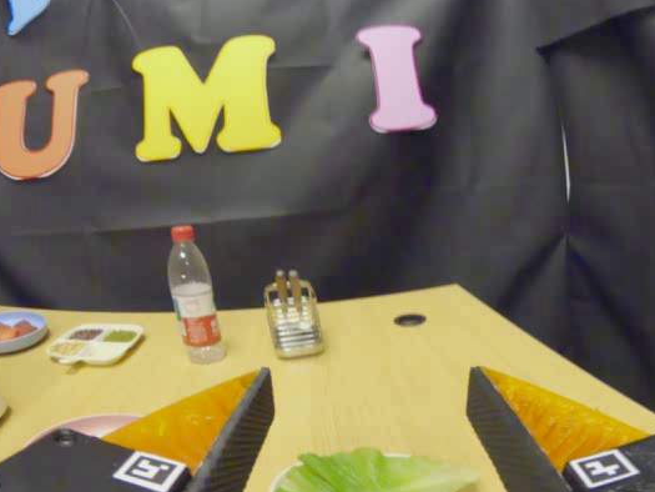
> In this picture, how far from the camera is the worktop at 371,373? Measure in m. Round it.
Close to 0.50 meters.
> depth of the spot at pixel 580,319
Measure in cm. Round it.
It's roughly 90 centimeters from the lens.
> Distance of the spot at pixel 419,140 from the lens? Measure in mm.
It's about 918 millimeters away.
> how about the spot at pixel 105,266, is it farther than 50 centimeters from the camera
Yes.
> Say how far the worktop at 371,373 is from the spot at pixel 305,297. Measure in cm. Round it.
Approximately 16 centimeters.
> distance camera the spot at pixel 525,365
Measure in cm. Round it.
About 45 centimeters.
